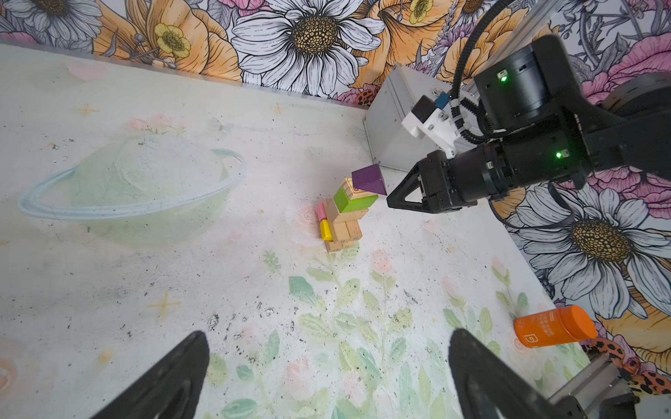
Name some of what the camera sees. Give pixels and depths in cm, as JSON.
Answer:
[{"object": "green block", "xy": [351, 205], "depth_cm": 37.8}]

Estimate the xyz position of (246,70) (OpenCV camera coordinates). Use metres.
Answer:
(-0.208, -0.302, 0.570)

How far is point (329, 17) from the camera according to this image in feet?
1.741

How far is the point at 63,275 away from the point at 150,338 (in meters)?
0.117

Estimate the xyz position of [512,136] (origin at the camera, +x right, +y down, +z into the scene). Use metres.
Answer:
(0.185, -0.072, 0.263)

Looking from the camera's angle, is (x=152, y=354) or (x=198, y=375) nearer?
(x=198, y=375)

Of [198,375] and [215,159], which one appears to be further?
[215,159]

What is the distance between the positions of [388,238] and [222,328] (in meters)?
0.324

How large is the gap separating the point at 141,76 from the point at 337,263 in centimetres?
49.0

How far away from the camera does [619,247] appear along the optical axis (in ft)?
1.868

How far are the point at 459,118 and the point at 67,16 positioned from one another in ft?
2.144

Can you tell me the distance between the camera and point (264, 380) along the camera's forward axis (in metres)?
0.303

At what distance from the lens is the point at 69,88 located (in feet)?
1.269

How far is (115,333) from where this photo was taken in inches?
10.60

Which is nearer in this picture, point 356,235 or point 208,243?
point 208,243

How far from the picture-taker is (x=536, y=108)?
9.08 inches

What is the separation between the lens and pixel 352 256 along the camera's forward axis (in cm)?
44.4

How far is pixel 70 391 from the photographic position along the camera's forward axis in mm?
237
